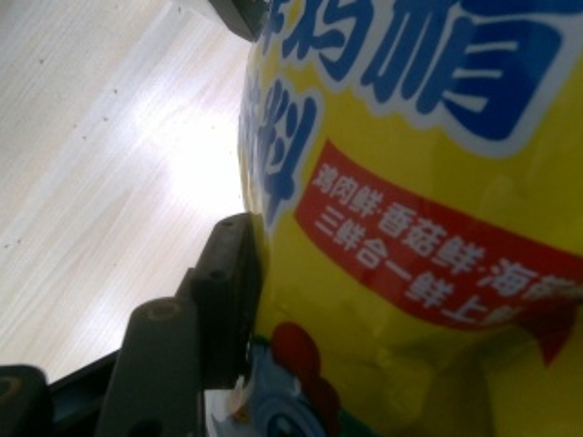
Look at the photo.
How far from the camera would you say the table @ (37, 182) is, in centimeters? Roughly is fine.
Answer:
roughly 19 centimeters
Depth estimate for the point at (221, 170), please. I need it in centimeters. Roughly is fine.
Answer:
roughly 36 centimeters
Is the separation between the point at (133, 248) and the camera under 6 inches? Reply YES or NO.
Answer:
NO
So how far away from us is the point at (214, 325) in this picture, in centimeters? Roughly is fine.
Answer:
roughly 8 centimeters
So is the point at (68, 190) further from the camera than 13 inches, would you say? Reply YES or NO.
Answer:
NO
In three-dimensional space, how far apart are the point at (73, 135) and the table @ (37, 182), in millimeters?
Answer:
roughly 30 millimeters
